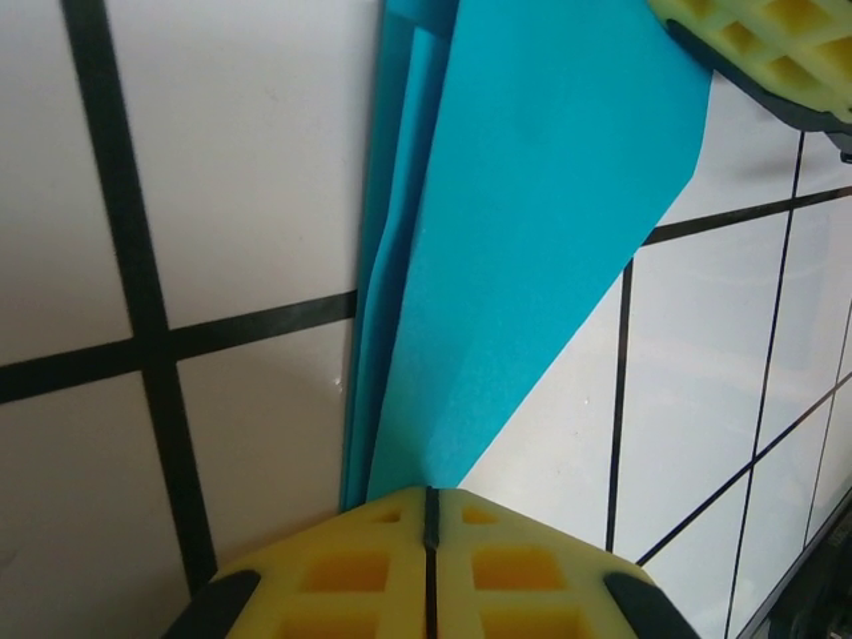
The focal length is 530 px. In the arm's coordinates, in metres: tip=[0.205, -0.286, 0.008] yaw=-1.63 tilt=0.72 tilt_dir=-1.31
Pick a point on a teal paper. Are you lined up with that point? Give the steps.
Teal paper: at (566, 145)
Going straight down, the gripper lands at: (422, 508)
Offset right in the picture: about 0.032 m
Offset up in the picture: about 0.064 m
Picture right, in the arm's axes = (cos(yaw), sin(yaw)) = (cos(-1.63), sin(-1.63)) = (-0.059, -0.998)
Picture up, in the arm's axes = (-sin(yaw), cos(yaw)) = (0.998, -0.059)
Move = offset right * picture right + offset up * picture up = 0.032 * (-0.059, -0.998) + 0.064 * (0.998, -0.059) = (0.062, -0.036) m
Target = tip + move = (0.205, -0.286) + (0.062, -0.036) = (0.267, -0.322) m
Distance to move = sqrt(0.062^2 + (-0.036)^2) = 0.072 m
Lined up (within 0.02 m)? 0.072 >= 0.02, so no
